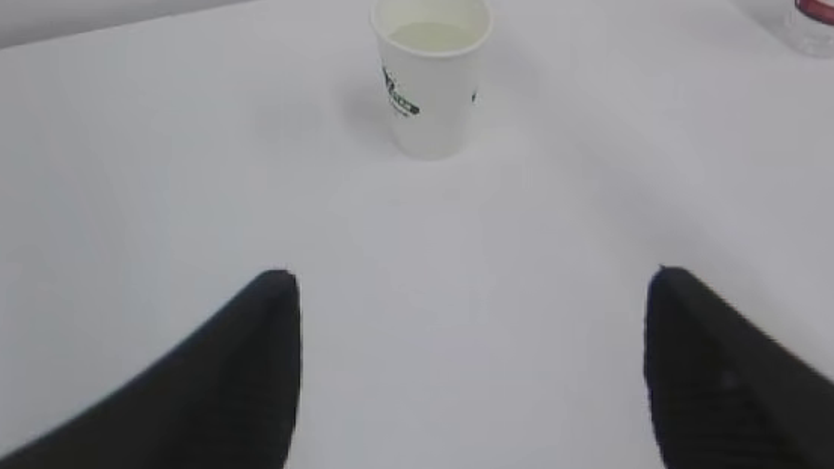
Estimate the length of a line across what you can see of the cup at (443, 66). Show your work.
True size ≈ 6.6 cm
Opposite edges: (385, 78), (479, 60)
Apparent size = sqrt((479 - 385)^2 + (78 - 60)^2) = 96 px
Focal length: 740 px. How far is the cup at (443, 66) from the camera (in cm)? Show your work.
Distance from the camera = focal length * true size / apparent size = 740 * 6.6 / 96 = 50.9 cm
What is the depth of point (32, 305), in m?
0.455
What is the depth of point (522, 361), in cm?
43.7
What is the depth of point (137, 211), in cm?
50.9
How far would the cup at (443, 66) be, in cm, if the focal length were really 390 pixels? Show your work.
Distance from the camera = focal length * true size / apparent size = 390 * 6.6 / 96 = 26.8 cm
